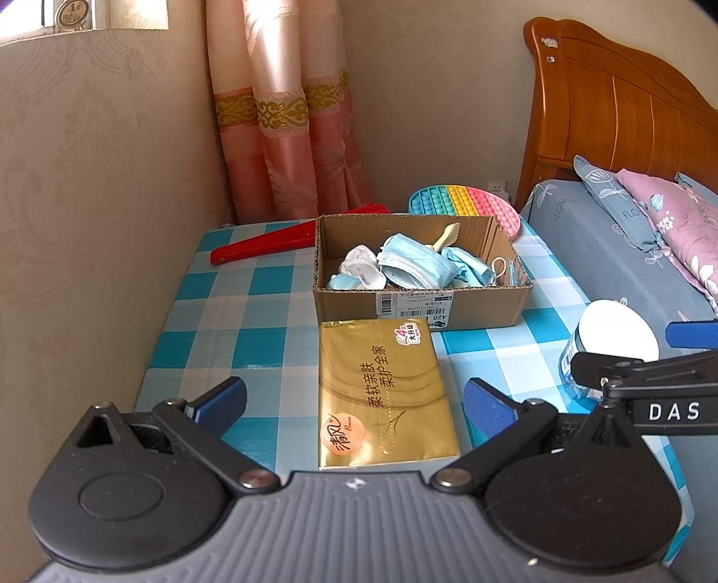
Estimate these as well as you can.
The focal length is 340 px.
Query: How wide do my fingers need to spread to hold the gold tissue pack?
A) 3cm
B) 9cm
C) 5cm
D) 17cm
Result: B) 9cm
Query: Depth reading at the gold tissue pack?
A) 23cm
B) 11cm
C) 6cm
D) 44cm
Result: A) 23cm
